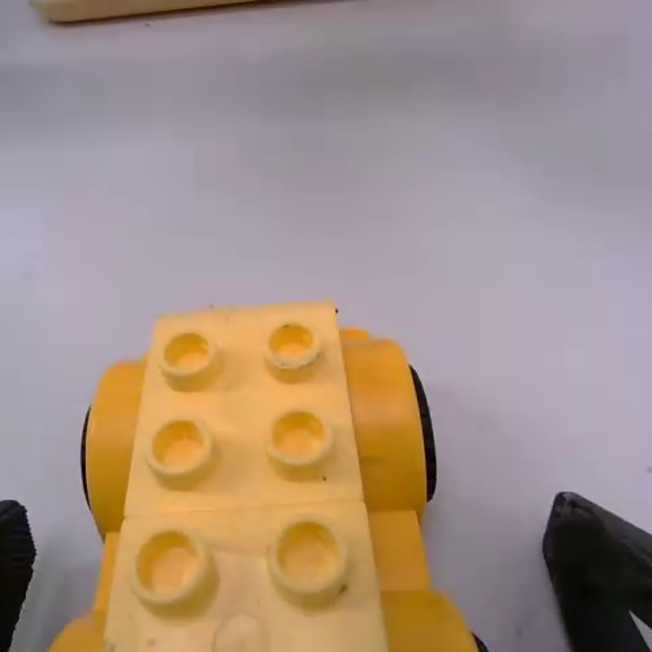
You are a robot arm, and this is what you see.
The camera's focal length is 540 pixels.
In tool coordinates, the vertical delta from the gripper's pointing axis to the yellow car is three centimetres up.
